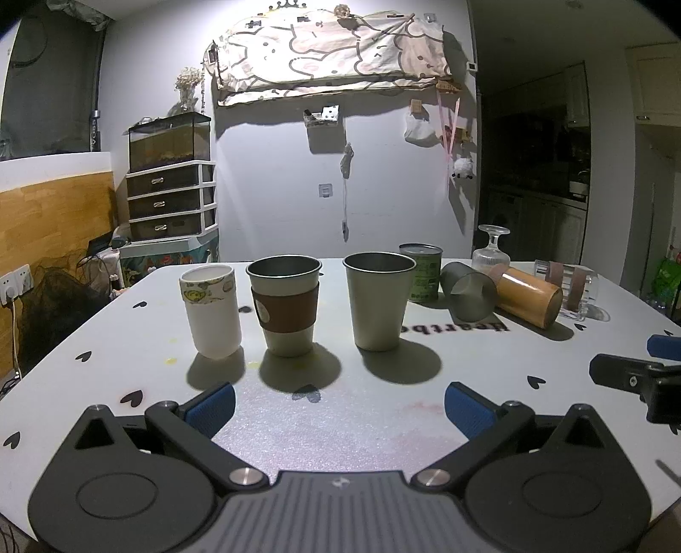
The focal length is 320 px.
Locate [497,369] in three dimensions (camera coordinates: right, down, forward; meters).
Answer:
(0.177, 0.066, 0.324)

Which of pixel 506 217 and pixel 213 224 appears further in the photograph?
pixel 506 217

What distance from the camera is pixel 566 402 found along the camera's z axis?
0.260 m

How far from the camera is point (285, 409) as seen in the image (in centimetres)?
27.7

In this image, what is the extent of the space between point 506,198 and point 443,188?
6.265ft

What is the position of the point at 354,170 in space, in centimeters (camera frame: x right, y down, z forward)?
(5.8, -55.3, 117.3)

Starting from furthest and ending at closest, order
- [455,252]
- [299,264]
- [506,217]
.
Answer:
1. [506,217]
2. [455,252]
3. [299,264]

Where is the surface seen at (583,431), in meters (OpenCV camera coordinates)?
(0.074, 0.037, 0.070)

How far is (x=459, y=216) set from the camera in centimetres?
124.8

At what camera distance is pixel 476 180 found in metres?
1.180

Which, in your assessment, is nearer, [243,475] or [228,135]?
[243,475]

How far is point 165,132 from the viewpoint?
91.6 cm

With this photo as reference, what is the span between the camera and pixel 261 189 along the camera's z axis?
119.5cm

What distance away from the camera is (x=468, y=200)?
3.996 ft

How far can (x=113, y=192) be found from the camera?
1127 millimetres

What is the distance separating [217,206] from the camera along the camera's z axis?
3.984 ft

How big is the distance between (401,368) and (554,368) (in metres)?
0.193

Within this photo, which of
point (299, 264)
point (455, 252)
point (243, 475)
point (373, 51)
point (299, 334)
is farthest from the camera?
point (455, 252)

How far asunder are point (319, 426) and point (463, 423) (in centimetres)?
16.4

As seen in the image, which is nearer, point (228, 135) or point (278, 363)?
point (278, 363)

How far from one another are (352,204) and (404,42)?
0.747 m

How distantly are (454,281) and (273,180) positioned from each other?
0.982 m

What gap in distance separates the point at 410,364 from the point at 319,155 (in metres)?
1.055
